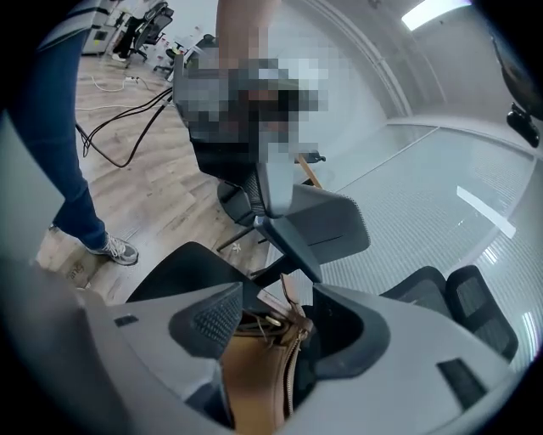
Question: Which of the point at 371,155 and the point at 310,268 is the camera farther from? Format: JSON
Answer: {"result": "point at 371,155"}

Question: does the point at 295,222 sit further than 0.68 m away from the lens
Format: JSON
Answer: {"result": false}

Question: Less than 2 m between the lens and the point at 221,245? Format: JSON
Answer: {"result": true}

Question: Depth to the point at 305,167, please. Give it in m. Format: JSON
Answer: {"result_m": 0.604}

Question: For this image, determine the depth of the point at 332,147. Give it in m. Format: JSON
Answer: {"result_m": 2.035}

